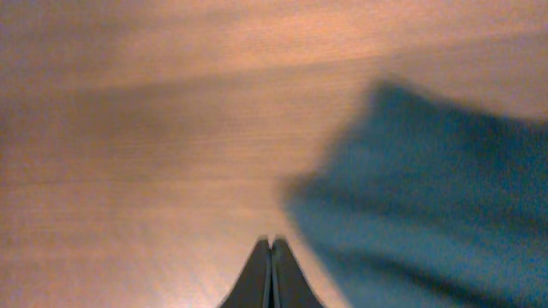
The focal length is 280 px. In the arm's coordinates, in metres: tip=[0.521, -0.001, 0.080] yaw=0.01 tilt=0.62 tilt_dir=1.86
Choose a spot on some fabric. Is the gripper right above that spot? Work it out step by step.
Fabric: at (419, 212)
Where the gripper would land: (299, 224)
Gap right in the image ≈ 0.074 m
Gap up in the image ≈ 0.009 m
Image right, in the arm's axes = (cos(yaw), sin(yaw)) = (cos(0.01), sin(0.01)) = (1.000, 0.010)
Image up, in the arm's axes = (-sin(yaw), cos(yaw)) = (-0.010, 1.000)
Move = gap right · image right + gap up · image up = 0.074 · (1.000, 0.010) + 0.009 · (-0.010, 1.000) = (0.074, 0.010) m
Goal = tip + move = (0.521, -0.001) + (0.074, 0.010) = (0.595, 0.009) m
Distance to move = √(0.074² + 0.010²) = 0.075 m
Lined up (within 0.02 m)? 0.075 ≥ 0.02, so no
